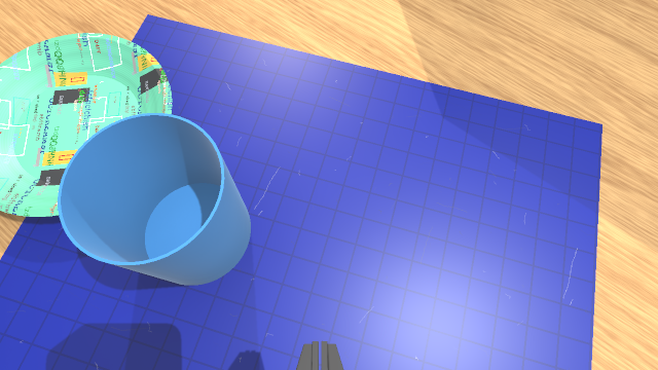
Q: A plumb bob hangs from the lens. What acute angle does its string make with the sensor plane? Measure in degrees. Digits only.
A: 68
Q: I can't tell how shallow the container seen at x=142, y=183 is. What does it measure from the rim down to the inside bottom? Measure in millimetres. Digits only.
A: 77
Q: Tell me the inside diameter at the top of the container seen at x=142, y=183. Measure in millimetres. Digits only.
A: 68
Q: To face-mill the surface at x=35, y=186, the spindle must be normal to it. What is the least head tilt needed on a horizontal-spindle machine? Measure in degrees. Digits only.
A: 59
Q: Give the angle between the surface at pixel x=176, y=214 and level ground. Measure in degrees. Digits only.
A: 0
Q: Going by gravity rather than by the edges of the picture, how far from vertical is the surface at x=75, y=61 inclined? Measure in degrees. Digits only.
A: 58
